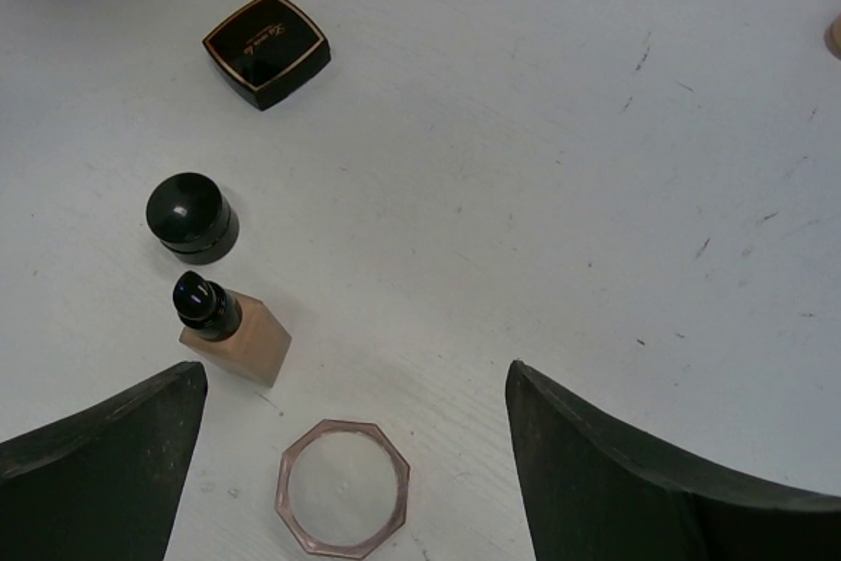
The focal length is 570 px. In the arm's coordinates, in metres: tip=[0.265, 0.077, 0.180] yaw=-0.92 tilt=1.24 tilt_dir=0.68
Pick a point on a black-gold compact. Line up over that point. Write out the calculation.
Black-gold compact: at (269, 48)
Going straight down, the gripper lands at: (384, 446)
Offset right in the picture ~ -0.076 m
Offset up in the picture ~ 0.253 m
Picture right, in the arm's axes = (cos(yaw), sin(yaw)) = (cos(-0.92), sin(-0.92)) = (0.606, -0.796)
Picture up, in the arm's axes = (-sin(yaw), cos(yaw)) = (0.796, 0.606)
Move = offset right * picture right + offset up * picture up = -0.076 * (0.606, -0.796) + 0.253 * (0.796, 0.606) = (0.155, 0.214) m
Goal = tip + move = (0.265, 0.077) + (0.155, 0.214) = (0.420, 0.291) m
Length of the move = sqrt(0.155**2 + 0.214**2) = 0.264 m
Lined up before moving (within 0.02 m)? 0.264 >= 0.02, so no
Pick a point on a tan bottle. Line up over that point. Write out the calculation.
Tan bottle: at (230, 327)
Going straight down, the gripper lands at: (384, 446)
Offset right in the picture ~ -0.066 m
Offset up in the picture ~ 0.045 m
Picture right, in the arm's axes = (cos(yaw), sin(yaw)) = (cos(-0.92), sin(-0.92)) = (0.606, -0.796)
Picture up, in the arm's axes = (-sin(yaw), cos(yaw)) = (0.796, 0.606)
Move = offset right * picture right + offset up * picture up = -0.066 * (0.606, -0.796) + 0.045 * (0.796, 0.606) = (-0.004, 0.080) m
Goal = tip + move = (0.265, 0.077) + (-0.004, 0.080) = (0.261, 0.157) m
Length of the move = sqrt((-0.004)**2 + 0.080**2) = 0.080 m
Lined up before moving (within 0.02 m)? 0.080 >= 0.02, so no
